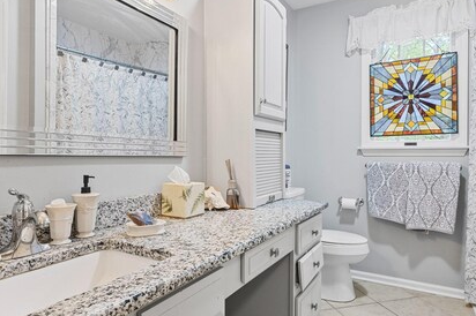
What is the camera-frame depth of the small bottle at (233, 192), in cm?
177.8
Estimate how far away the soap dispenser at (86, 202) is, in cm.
113.8
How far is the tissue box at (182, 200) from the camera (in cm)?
152.1
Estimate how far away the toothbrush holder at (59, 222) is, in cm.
105.2
